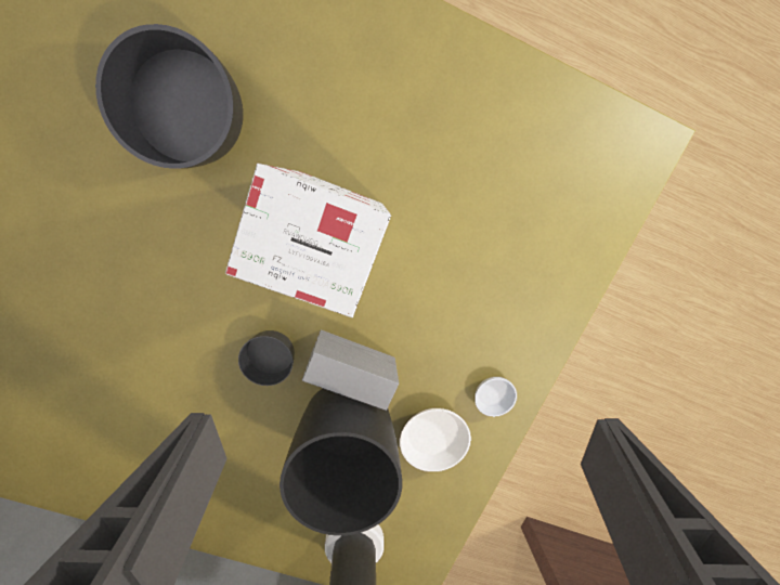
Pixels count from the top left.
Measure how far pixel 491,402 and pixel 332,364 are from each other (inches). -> 9.8 inches
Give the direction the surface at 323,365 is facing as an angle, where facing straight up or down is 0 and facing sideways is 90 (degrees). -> 0 degrees
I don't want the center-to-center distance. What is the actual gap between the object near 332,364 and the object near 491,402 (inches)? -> 4.8 inches
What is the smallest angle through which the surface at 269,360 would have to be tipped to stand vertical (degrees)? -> 90 degrees
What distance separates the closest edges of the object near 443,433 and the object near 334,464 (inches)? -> 0.5 inches
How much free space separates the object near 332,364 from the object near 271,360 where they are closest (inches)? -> 0.7 inches
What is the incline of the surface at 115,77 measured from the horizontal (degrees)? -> 86 degrees
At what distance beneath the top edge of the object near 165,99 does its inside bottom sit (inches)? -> 1.8 inches
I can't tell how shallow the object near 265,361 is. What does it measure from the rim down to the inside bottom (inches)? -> 1.1 inches
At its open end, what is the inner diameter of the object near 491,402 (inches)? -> 2.2 inches
